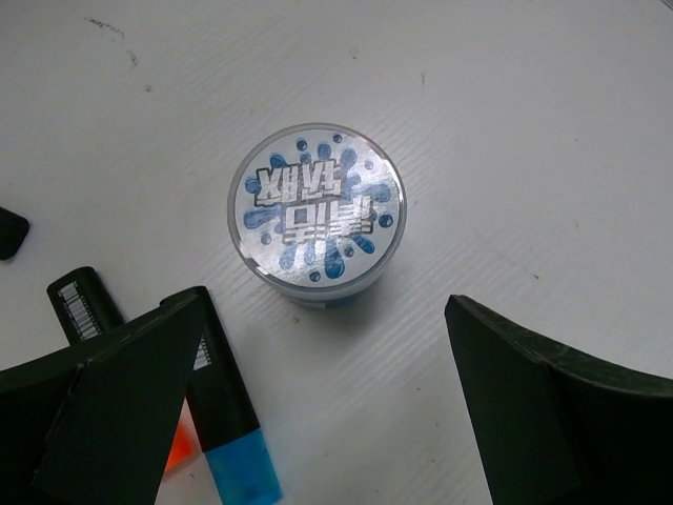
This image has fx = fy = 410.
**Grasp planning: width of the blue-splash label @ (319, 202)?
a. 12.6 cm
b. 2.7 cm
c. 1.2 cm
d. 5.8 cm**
d. 5.8 cm

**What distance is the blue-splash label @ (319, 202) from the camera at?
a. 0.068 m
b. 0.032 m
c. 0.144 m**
c. 0.144 m

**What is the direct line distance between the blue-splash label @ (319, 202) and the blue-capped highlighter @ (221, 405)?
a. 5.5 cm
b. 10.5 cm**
b. 10.5 cm

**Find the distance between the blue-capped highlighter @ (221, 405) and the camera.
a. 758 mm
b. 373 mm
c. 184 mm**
c. 184 mm

